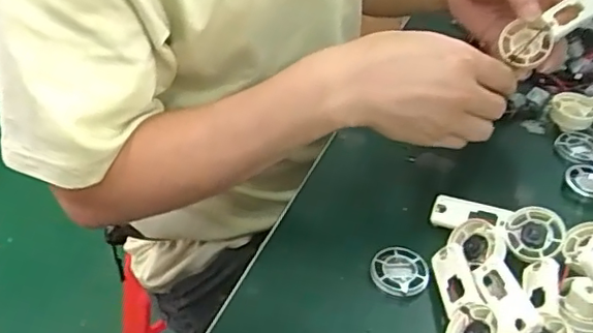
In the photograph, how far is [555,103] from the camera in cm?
57.5

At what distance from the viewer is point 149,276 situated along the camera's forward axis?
631 mm

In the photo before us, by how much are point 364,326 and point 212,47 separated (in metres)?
0.230

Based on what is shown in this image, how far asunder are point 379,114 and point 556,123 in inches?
9.25

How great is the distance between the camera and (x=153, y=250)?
63.8cm

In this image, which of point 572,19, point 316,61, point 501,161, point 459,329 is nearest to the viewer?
point 459,329

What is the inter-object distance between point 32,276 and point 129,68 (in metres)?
1.117

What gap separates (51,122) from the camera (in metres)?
0.406

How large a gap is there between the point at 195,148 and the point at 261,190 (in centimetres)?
19.1

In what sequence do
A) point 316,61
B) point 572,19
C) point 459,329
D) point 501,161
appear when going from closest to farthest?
point 459,329 < point 316,61 < point 572,19 < point 501,161

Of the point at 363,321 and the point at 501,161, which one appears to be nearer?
the point at 363,321

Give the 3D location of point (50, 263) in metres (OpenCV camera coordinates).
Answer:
(-0.571, 0.224, 1.414)

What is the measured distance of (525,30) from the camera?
1.611 feet

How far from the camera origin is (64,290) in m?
1.370

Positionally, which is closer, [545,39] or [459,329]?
[459,329]

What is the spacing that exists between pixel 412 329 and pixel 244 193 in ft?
0.843

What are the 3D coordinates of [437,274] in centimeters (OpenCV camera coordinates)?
(9.7, 7.4, 41.9)

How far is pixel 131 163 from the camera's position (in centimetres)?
42.1

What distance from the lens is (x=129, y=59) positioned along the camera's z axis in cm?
42.4

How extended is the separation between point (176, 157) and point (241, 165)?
0.046 m

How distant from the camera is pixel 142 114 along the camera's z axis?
447mm

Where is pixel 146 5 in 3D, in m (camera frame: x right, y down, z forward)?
(-0.101, -0.108, 0.410)

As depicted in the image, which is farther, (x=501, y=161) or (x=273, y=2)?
(x=501, y=161)
